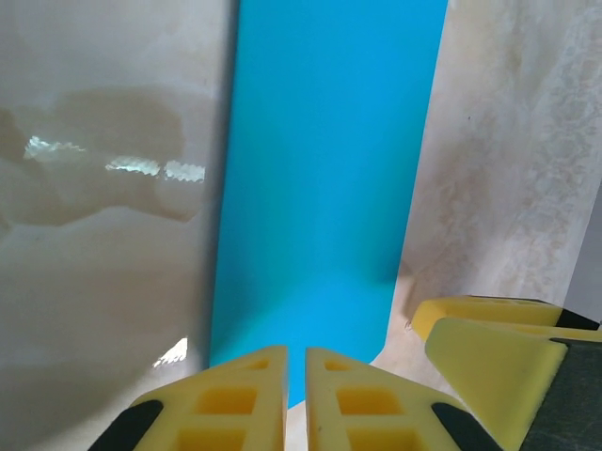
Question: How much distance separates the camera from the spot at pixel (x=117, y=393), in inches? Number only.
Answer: 3.4

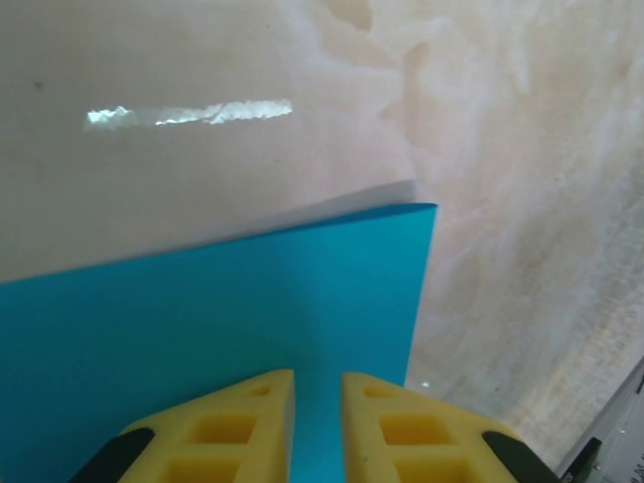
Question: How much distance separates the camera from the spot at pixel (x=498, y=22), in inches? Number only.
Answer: 4.0

